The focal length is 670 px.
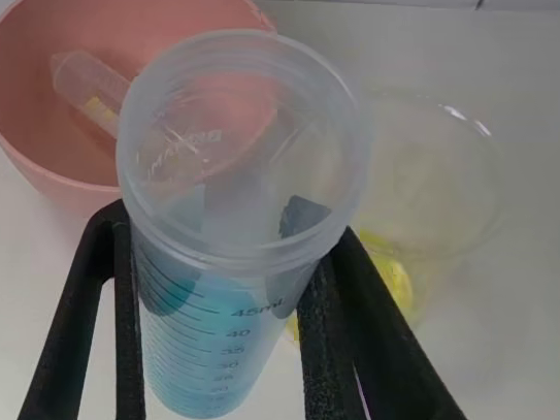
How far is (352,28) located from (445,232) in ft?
0.522

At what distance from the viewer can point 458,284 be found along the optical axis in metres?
0.371

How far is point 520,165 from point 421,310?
0.119m

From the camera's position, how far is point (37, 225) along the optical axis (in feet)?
1.154

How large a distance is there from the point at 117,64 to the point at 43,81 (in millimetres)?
45

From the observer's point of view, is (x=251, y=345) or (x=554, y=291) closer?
(x=251, y=345)

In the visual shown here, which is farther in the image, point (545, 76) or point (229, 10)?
point (545, 76)

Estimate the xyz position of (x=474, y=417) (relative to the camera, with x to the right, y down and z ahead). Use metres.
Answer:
(0.090, 0.099, 0.332)

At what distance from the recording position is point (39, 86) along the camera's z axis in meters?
0.351

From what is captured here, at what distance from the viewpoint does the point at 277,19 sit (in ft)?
1.506

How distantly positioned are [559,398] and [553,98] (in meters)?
0.196

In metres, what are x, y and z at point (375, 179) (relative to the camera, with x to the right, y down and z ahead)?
(0.052, -0.017, 0.400)

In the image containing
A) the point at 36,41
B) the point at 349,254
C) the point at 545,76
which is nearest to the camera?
the point at 349,254

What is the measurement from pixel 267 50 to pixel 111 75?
0.269 meters

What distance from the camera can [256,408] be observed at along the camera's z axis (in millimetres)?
316

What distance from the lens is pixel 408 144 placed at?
0.417 meters

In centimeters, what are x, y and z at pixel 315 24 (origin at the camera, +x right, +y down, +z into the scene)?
(2.1, -12.3, 46.1)

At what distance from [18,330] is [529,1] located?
397 mm

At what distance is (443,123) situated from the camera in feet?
1.410

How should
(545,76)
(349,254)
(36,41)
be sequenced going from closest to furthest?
1. (349,254)
2. (36,41)
3. (545,76)

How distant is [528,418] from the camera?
337mm

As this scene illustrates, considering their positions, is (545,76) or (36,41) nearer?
(36,41)

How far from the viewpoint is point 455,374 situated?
34.2cm
